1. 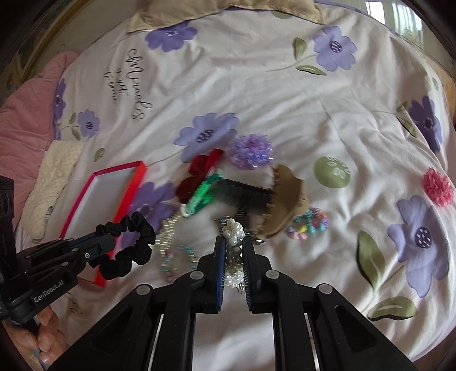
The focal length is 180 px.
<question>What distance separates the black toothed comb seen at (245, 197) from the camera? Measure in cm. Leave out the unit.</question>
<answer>27.5</answer>
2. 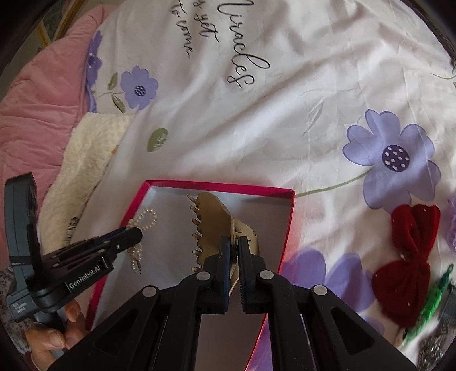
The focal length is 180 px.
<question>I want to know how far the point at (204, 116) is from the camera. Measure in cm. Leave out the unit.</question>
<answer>27.6</answer>
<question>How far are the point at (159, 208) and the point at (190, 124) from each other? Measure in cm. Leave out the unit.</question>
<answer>15.4</answer>
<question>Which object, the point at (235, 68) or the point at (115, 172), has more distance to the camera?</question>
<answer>point at (115, 172)</answer>
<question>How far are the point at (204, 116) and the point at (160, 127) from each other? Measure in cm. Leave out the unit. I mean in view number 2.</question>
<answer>10.8</answer>
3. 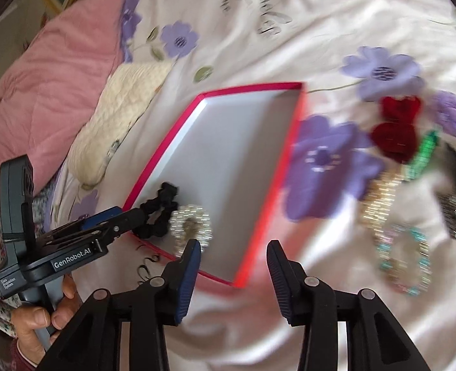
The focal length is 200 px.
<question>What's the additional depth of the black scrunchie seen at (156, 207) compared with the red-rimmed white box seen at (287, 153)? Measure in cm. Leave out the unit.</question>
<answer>5.9</answer>
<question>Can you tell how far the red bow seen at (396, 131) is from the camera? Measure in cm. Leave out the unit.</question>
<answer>17.2</answer>
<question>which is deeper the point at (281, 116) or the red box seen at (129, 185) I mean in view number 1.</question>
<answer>point at (281, 116)</answer>
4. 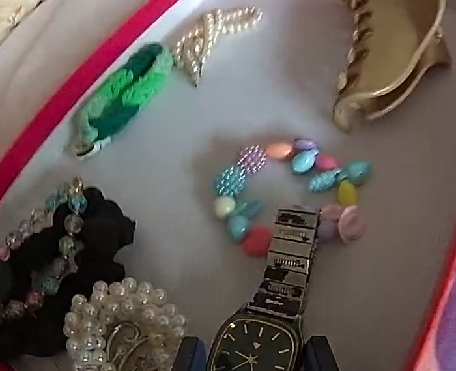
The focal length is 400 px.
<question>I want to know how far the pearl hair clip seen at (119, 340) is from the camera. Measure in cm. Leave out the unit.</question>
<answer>13.3</answer>
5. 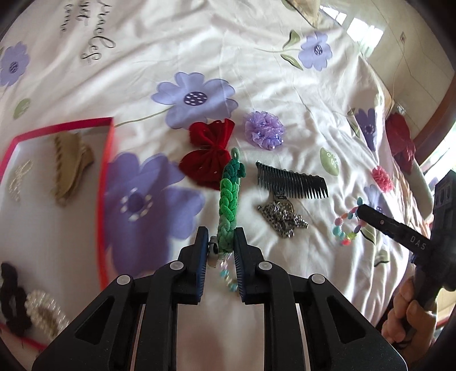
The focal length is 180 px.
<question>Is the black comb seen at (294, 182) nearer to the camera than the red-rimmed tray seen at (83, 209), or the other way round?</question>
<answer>red-rimmed tray</answer>
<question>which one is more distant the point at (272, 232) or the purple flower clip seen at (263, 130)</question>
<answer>purple flower clip seen at (263, 130)</answer>
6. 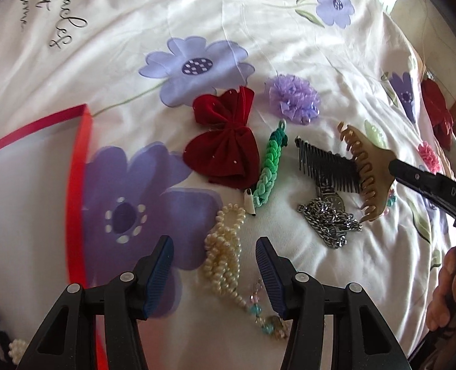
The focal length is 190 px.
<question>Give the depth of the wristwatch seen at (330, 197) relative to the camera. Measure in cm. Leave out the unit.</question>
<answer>17.6</answer>
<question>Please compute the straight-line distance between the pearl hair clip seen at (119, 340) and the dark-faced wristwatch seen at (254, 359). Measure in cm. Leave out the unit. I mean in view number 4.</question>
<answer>5.0</answer>
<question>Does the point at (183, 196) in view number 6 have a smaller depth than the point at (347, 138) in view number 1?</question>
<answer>Yes.</answer>
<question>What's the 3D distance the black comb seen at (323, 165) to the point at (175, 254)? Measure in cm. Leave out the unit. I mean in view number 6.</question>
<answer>16.8</answer>
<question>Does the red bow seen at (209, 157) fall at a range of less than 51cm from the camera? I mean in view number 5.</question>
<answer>Yes.</answer>
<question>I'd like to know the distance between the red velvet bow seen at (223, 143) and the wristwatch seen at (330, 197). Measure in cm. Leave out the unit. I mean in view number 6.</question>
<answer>12.0</answer>
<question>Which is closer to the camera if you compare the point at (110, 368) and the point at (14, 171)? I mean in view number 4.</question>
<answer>point at (110, 368)</answer>
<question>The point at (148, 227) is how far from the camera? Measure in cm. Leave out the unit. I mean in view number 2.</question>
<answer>20.7</answer>
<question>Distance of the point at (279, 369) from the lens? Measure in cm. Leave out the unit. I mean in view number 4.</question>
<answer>11.3</answer>
